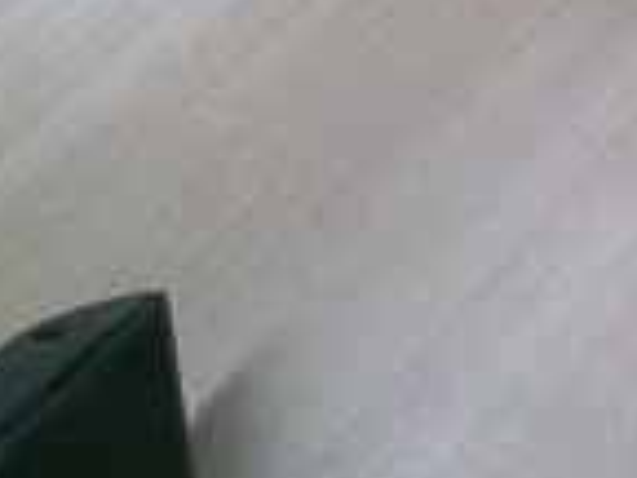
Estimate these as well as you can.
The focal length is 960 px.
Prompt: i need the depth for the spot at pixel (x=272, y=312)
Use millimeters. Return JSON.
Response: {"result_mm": 116}

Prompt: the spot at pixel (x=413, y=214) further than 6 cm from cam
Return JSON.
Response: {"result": true}

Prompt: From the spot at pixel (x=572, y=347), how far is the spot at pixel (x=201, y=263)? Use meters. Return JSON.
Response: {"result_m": 0.05}

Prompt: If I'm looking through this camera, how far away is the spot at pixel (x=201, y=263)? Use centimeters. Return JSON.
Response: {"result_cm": 12}

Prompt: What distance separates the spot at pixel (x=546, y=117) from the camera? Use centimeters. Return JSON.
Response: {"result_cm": 12}

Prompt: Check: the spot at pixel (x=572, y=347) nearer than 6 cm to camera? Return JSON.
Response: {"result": false}

